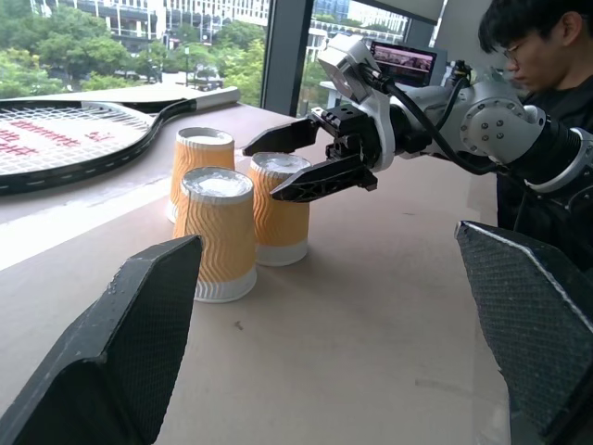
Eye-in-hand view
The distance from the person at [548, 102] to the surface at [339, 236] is 75 cm.
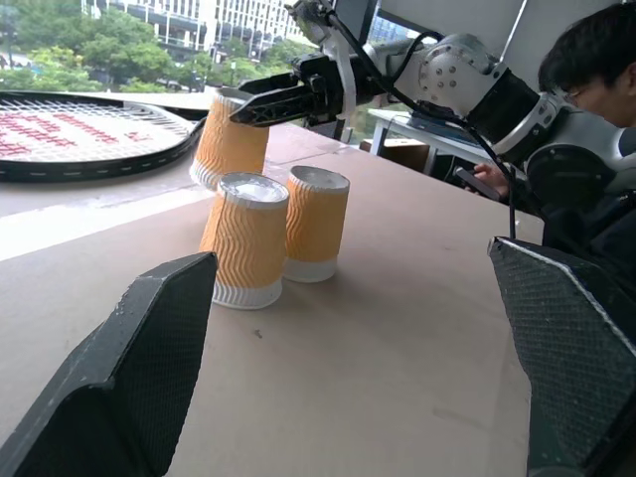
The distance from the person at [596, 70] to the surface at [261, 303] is 87 cm.
